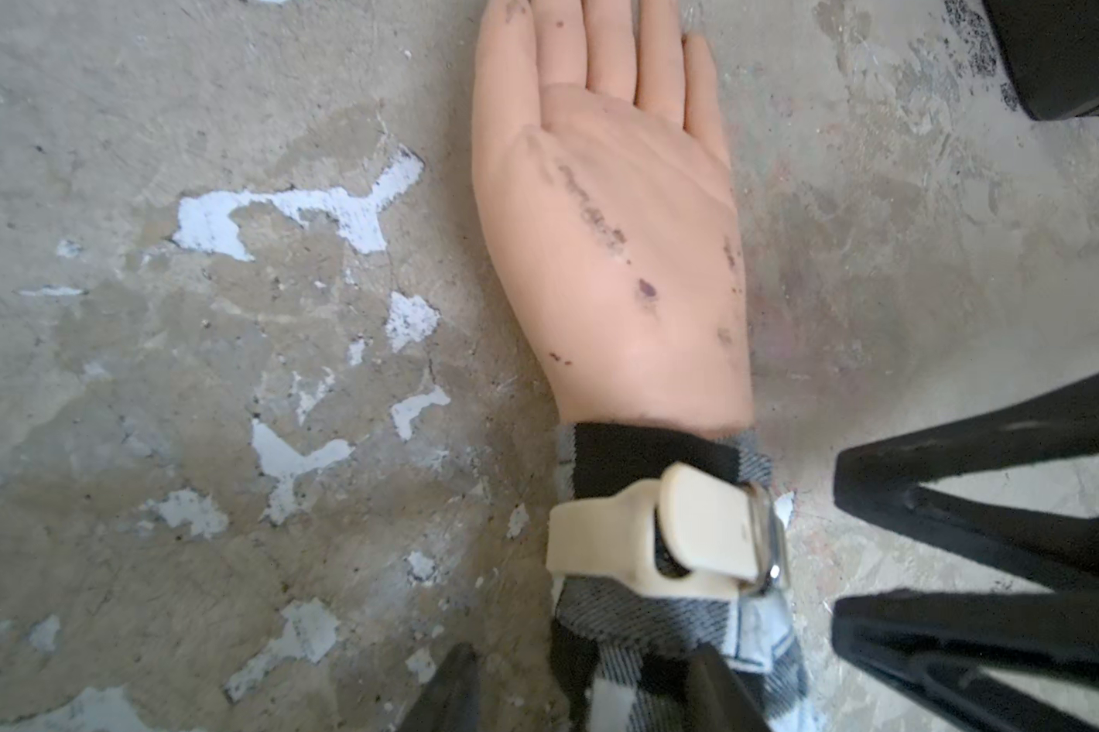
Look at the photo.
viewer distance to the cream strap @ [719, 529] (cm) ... 10.2
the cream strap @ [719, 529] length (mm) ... 50
